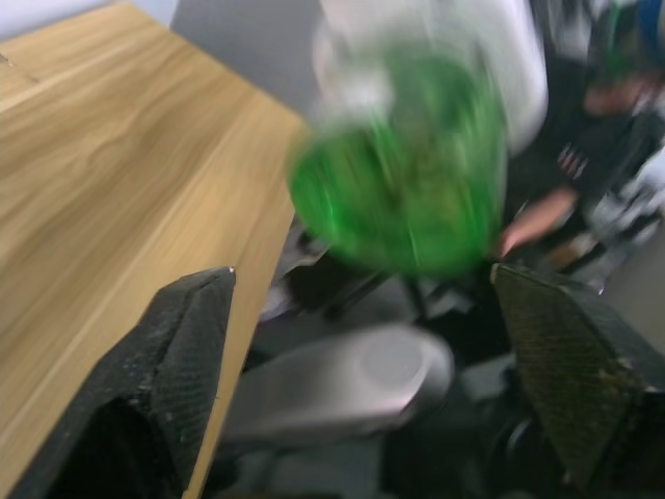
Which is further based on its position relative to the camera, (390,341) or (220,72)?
(220,72)

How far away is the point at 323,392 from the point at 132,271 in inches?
7.85

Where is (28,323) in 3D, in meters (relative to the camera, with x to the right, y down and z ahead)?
(-0.168, 0.042, 0.225)

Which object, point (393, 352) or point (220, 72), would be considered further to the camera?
point (220, 72)

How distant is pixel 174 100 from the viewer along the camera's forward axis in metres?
0.427

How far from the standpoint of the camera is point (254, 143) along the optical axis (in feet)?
1.494

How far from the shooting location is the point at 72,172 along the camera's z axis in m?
0.303

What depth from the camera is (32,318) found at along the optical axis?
22.8cm

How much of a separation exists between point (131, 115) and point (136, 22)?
7.62 inches

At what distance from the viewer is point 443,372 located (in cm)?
36.7

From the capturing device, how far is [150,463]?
63mm

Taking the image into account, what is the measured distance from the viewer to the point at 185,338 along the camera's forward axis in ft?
0.231

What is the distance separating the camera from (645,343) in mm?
68

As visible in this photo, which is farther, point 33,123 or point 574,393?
point 33,123

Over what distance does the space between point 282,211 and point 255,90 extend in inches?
8.68

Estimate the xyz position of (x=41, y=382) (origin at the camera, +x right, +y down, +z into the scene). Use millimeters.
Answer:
(-152, 71, 212)

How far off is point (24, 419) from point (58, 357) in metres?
0.034

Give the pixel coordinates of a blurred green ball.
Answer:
(399,187)
